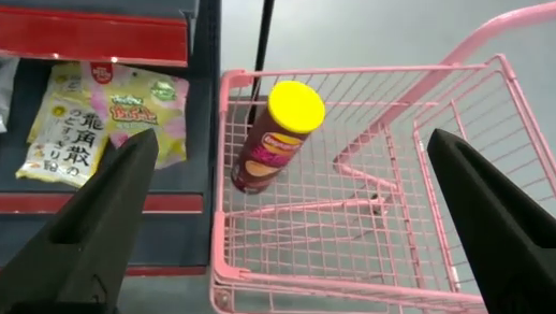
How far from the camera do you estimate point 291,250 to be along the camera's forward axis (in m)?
1.10

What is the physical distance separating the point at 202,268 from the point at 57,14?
2.727ft

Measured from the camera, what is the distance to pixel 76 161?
61.6 centimetres

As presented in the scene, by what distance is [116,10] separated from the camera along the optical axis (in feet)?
0.91

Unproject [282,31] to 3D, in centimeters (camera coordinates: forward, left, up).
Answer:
(164.4, -2.0, 58.7)

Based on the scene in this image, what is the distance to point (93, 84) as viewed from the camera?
0.53 meters

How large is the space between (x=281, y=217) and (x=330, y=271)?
0.733 feet

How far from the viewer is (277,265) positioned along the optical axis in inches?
42.37

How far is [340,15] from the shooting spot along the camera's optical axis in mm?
1770

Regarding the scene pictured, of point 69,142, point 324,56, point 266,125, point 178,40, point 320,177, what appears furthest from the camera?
point 324,56

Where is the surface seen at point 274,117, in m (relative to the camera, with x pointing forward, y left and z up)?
(0.397, 0.005, 0.044)

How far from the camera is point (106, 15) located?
27.5 centimetres

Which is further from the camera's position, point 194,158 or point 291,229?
point 291,229

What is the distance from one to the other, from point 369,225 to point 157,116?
0.88m

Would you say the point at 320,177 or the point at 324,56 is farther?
the point at 324,56

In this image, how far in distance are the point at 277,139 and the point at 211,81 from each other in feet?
1.29

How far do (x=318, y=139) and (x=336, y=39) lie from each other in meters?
0.61

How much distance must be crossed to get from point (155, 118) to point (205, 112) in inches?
7.01

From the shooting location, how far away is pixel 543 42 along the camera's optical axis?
1.94m

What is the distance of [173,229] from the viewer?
3.277 ft

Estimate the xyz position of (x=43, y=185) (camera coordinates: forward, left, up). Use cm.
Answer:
(60.7, 41.9, -5.1)

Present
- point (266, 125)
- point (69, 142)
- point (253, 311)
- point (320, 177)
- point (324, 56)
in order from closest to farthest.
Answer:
point (266, 125) < point (69, 142) < point (253, 311) < point (320, 177) < point (324, 56)

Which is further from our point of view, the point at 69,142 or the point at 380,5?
the point at 380,5
